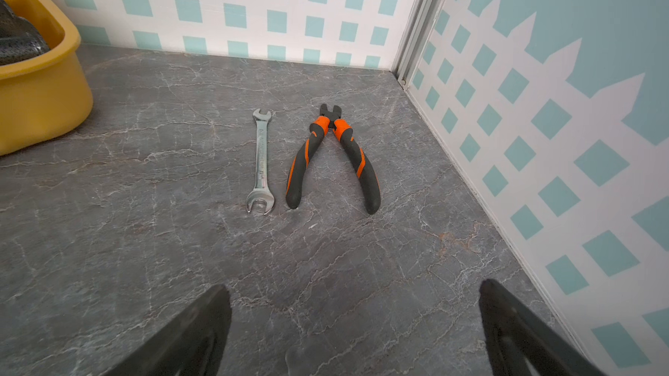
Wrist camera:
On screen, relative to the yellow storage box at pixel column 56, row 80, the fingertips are lower.
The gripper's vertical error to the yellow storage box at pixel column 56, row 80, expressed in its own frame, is 0.054 metres up.
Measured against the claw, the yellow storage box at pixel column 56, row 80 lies left.
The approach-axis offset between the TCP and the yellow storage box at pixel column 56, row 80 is 0.138 metres.
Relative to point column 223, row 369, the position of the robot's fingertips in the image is higher.
